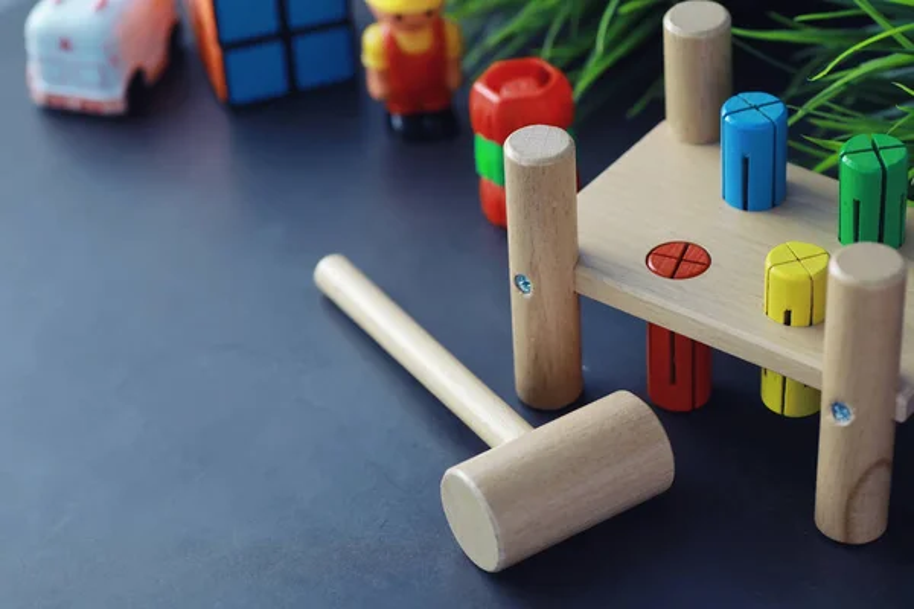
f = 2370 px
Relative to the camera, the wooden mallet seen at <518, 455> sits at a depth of 85 centimetres.
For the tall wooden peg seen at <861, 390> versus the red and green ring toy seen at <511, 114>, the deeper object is the red and green ring toy.
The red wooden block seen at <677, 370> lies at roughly 92 centimetres from the camera.
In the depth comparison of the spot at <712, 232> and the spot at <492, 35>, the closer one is the spot at <712, 232>.
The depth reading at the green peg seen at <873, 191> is 85 centimetres.
